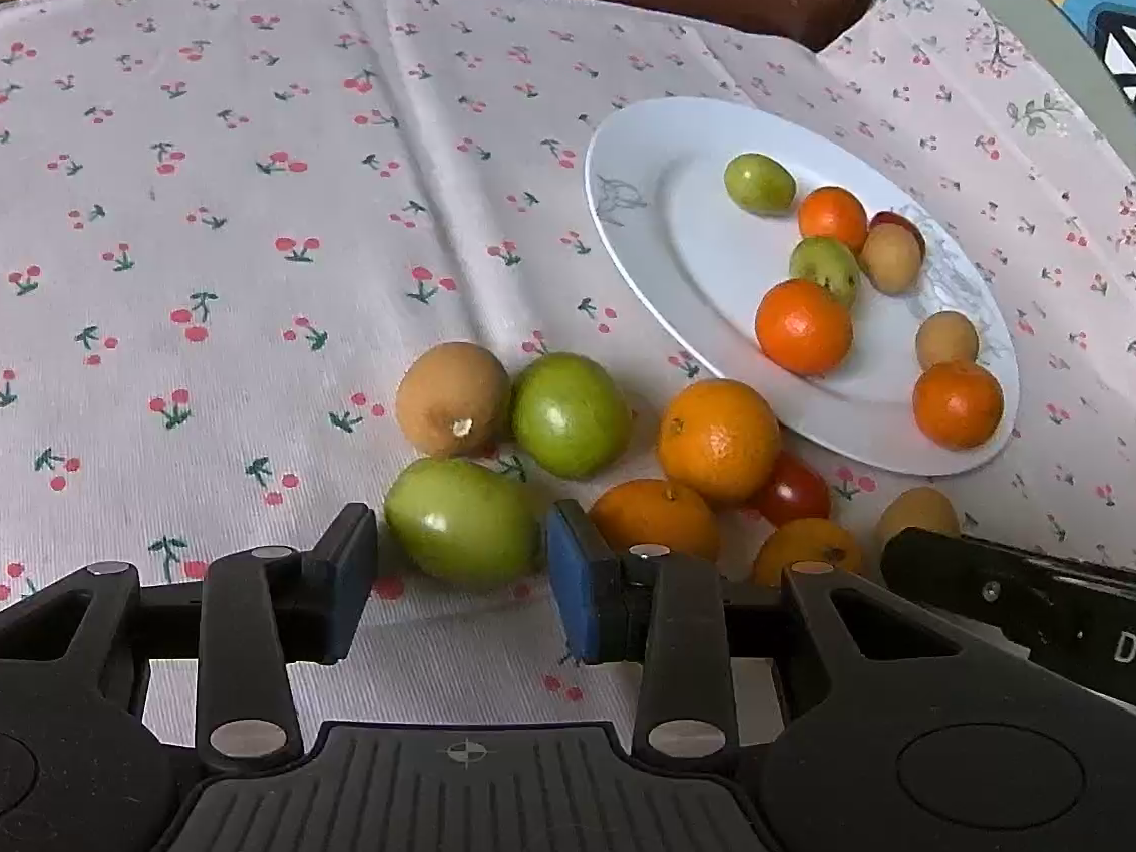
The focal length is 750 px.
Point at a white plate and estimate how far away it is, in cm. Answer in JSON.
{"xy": [699, 259], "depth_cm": 26.1}
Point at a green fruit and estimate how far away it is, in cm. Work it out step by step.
Pixel: (571, 413)
Edge pixels: (524, 370), (614, 460)
Span in the image = sqrt((614 - 524)^2 + (460 - 370)^2) = 127 px
Real span ≈ 3.1 cm
Depth = focal length * real span / span in the image = 750 * 3.1 / 127 = 18.3 cm
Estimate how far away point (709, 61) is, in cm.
39.5
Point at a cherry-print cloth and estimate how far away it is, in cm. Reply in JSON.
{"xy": [119, 264], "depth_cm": 20.6}
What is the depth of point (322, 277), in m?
0.221
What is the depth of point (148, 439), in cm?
17.2
